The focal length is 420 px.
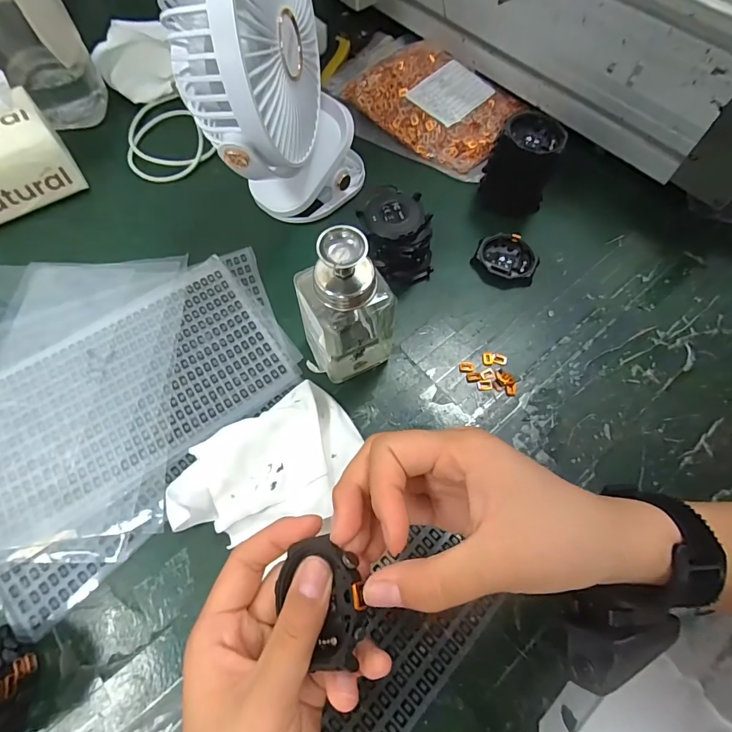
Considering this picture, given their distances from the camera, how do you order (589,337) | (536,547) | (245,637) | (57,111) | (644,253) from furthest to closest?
1. (57,111)
2. (644,253)
3. (589,337)
4. (245,637)
5. (536,547)

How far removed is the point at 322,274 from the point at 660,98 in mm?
328

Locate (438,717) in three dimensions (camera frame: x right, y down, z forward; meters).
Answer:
(0.041, 0.197, 0.236)

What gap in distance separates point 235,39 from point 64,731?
39.2 cm

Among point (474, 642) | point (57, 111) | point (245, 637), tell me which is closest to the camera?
point (245, 637)

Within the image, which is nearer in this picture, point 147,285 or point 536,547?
point 536,547

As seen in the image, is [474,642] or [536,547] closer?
[536,547]

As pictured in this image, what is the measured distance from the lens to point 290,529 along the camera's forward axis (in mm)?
205

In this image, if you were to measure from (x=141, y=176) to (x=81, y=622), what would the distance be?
0.383 meters

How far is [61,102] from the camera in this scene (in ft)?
1.458

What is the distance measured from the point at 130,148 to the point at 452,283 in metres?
0.352

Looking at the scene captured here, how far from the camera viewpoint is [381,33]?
1.676 feet

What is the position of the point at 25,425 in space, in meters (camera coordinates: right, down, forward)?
(-0.243, 0.042, 0.301)

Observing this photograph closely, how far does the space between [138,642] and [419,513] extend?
187 mm

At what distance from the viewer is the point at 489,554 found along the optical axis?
6.58 inches

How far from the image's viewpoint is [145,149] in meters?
0.431

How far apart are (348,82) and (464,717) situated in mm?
563

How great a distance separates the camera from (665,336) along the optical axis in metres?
0.343

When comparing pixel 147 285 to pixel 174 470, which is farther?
pixel 147 285

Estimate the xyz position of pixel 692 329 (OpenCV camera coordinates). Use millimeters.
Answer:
(266, -30, 344)

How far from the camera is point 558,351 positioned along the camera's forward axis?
337 millimetres

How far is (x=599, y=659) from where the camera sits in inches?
7.74

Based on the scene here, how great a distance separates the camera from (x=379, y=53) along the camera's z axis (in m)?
0.493
